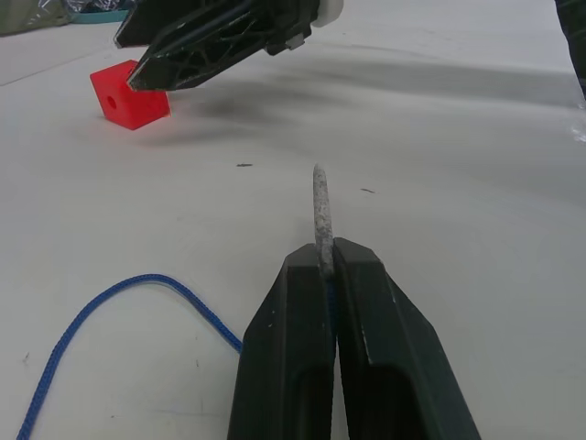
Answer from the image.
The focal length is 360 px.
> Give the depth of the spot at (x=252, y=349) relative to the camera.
Around 6.4 centimeters.
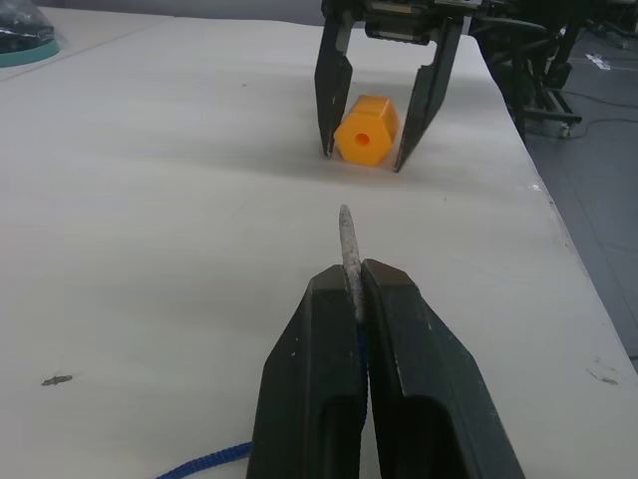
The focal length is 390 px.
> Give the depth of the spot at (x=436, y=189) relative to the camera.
Around 20.0 centimeters.
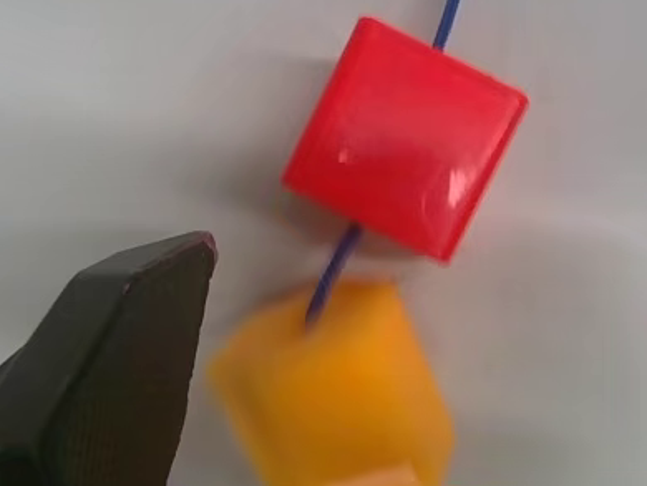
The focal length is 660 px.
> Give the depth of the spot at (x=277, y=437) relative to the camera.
Around 10.6 centimeters.
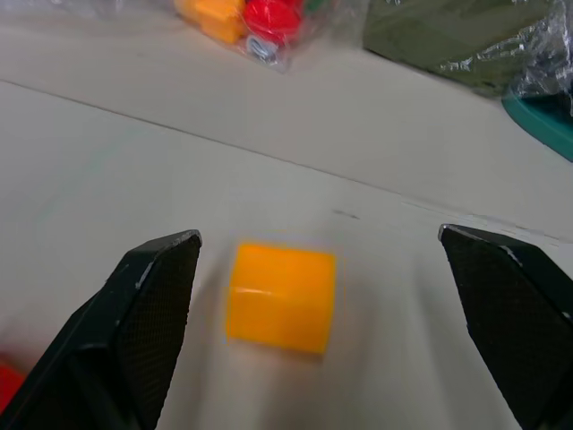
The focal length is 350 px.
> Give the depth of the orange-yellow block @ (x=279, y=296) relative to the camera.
Around 9.9 centimeters.
